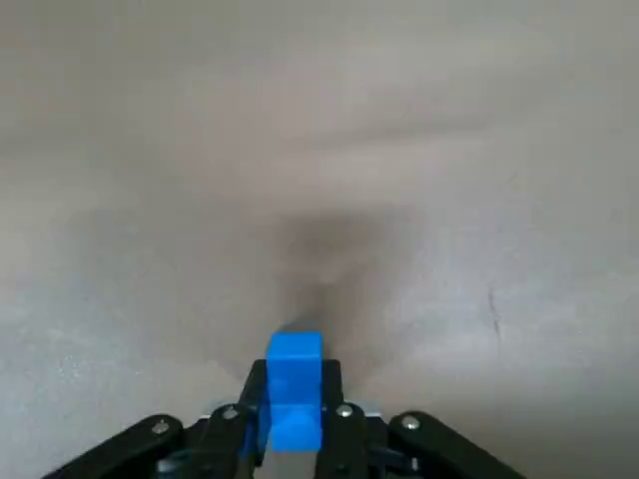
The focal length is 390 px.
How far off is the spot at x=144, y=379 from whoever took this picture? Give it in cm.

16.1 cm

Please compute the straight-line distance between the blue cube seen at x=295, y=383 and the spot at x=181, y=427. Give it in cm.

4.0 cm

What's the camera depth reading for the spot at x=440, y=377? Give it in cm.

16.2 cm

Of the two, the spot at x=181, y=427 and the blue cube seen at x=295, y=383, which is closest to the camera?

the spot at x=181, y=427

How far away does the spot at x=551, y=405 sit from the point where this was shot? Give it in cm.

16.4 cm

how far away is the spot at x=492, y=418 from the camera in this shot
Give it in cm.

16.5 cm

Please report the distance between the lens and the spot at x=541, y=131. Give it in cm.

14.5 cm

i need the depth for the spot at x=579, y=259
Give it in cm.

15.4 cm

